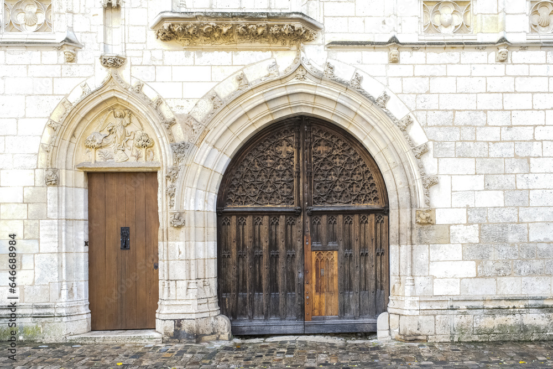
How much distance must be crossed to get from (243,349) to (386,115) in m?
3.51

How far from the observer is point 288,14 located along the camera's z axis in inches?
224

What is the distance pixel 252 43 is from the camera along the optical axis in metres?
5.88

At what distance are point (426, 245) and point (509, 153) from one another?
164cm

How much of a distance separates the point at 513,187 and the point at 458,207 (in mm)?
781

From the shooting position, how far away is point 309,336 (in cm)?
609

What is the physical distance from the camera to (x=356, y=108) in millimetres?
5938

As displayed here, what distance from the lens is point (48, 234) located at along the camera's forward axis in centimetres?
579

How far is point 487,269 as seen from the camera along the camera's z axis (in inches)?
229

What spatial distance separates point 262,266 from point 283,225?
2.10ft

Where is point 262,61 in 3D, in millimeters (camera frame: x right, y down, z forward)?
(-178, -1625, 5902)

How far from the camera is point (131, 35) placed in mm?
5871

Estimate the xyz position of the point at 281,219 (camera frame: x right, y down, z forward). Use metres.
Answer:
(0.07, 0.49, 6.23)

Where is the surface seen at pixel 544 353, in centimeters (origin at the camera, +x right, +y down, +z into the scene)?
(317, 200, 530)

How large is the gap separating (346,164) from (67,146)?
3750mm

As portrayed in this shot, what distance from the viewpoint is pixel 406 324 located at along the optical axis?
5.76m

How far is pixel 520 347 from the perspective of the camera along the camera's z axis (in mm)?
5539

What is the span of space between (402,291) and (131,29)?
16.2 ft
